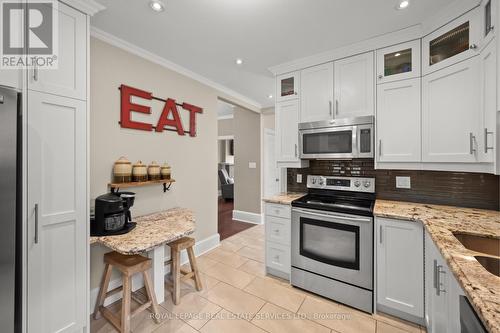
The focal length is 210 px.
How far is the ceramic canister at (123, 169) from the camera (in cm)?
211.5
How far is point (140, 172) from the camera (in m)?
2.23
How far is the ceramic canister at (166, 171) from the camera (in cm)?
251.2
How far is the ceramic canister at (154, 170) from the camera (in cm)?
239.8
